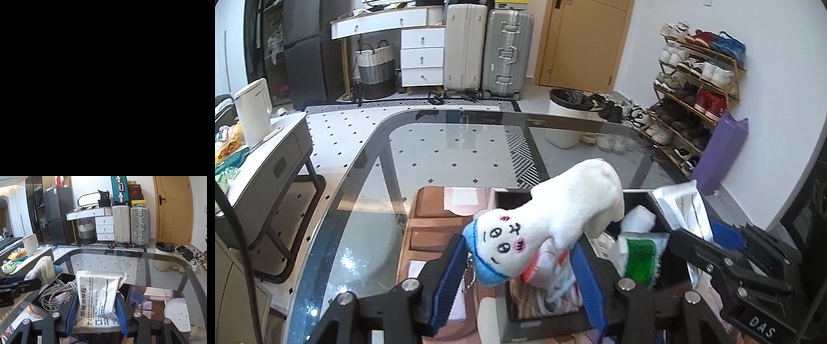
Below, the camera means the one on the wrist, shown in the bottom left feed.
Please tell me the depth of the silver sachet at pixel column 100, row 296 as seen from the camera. Roughly 11.3 cm.
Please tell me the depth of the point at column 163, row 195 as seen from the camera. Roughly 158.2 cm.
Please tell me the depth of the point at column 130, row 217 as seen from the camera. Roughly 167.2 cm.
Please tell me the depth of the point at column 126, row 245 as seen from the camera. Roughly 188.1 cm.
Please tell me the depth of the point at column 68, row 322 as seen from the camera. Roughly 6.5 cm.
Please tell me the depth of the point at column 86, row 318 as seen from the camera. Roughly 9.9 cm.
